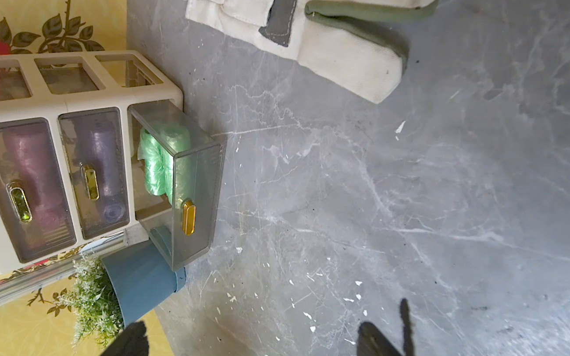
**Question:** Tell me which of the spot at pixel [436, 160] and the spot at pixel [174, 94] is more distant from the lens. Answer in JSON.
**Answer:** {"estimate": "spot at pixel [174, 94]"}

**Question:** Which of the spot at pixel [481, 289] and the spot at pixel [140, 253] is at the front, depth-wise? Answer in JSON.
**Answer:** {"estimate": "spot at pixel [481, 289]"}

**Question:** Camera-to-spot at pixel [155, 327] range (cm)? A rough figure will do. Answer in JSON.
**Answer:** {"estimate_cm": 84}

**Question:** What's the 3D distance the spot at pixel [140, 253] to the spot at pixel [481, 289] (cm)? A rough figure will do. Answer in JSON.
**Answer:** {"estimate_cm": 52}

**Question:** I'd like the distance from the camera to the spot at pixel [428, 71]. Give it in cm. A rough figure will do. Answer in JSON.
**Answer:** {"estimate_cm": 18}

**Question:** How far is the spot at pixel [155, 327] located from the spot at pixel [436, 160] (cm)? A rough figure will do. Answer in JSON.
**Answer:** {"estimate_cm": 91}

